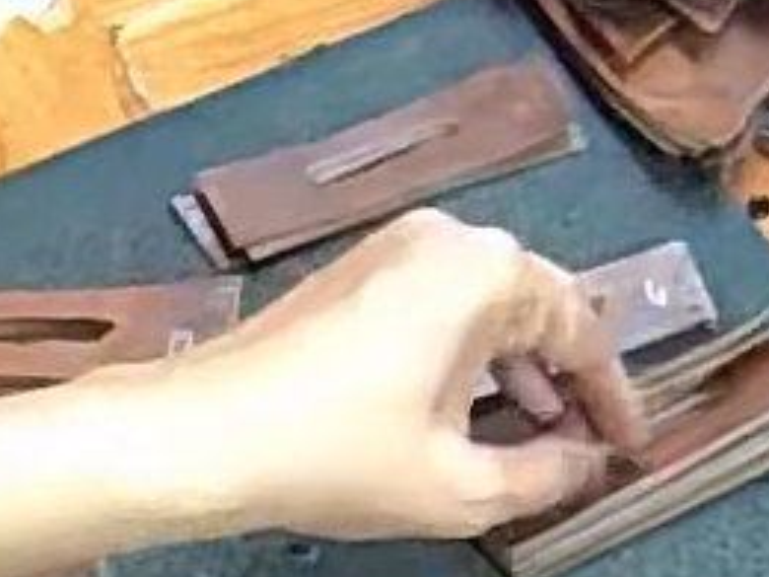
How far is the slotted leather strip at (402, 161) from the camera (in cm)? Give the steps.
Opposite edges: (188, 231), (572, 95)
Real size ≈ 13.4 cm
Size in pixels = √((572 - 188)² + (231 - 95)²) = 407 px
Focal length ≈ 1710 px
Depth = focal length · real size / size in pixels = 1710 · 13.4 / 407 = 56.3 cm
